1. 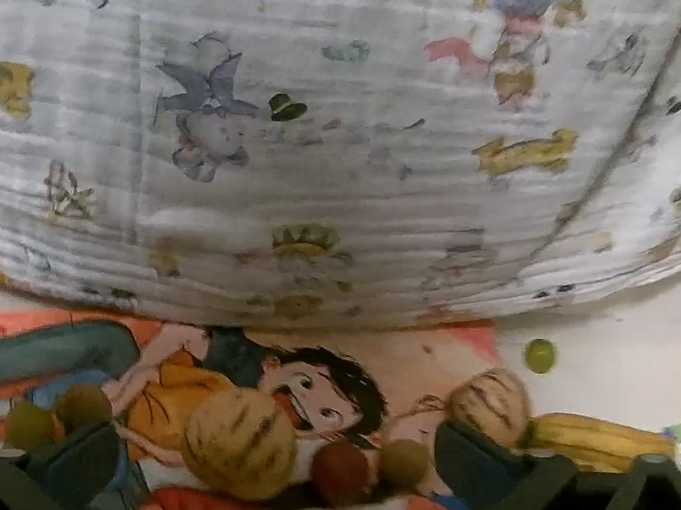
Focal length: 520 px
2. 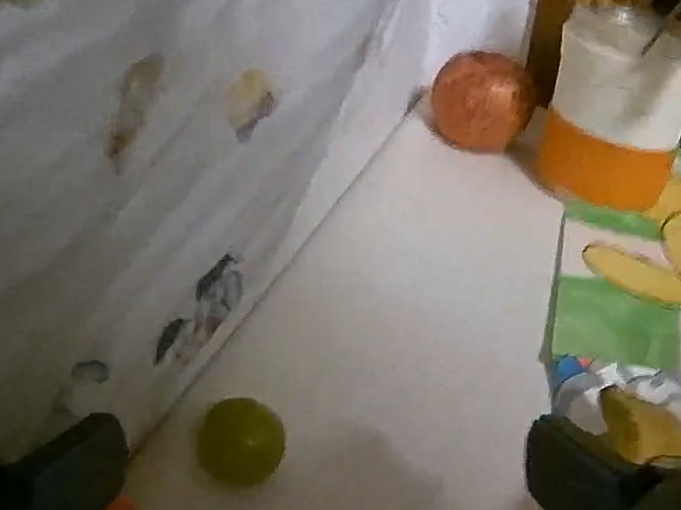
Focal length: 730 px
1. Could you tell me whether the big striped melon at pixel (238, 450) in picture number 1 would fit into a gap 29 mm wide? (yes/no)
no
